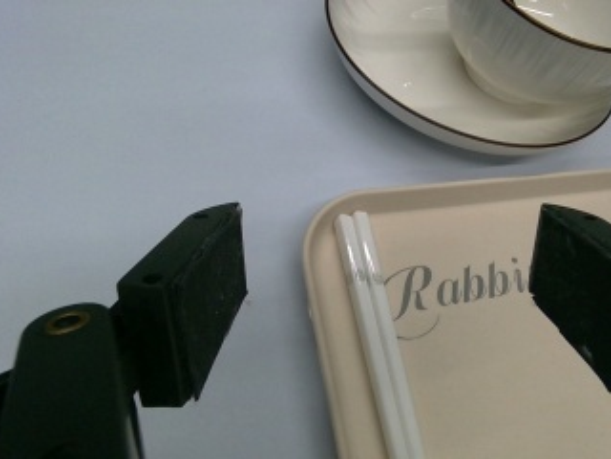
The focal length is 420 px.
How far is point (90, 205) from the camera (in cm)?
17.6
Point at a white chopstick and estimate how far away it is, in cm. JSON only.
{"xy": [354, 230], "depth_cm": 18.9}
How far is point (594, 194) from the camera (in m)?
0.238
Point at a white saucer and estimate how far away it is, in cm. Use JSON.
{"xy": [401, 60], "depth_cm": 25.8}
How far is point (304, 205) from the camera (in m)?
0.199
